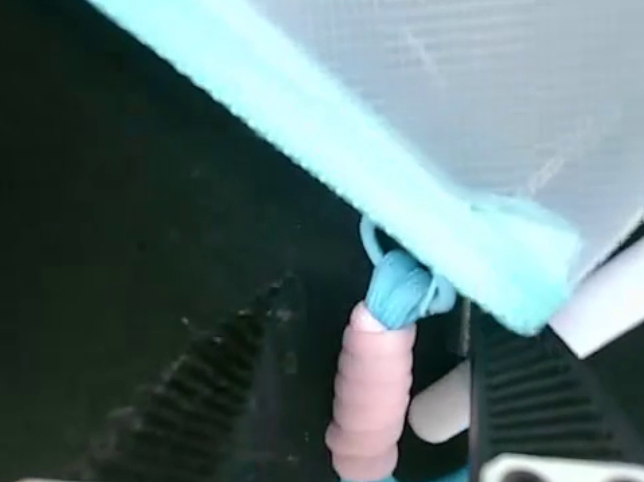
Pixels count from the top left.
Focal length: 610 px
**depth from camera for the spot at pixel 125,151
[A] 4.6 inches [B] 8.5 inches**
A

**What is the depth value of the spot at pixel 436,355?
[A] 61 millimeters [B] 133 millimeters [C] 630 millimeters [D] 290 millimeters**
B

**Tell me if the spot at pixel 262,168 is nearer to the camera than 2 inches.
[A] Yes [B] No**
B

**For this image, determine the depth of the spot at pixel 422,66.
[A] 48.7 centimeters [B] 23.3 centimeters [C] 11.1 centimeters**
C

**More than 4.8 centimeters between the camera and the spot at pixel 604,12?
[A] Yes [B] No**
A

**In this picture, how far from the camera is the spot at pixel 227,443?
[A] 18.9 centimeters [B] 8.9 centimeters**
B

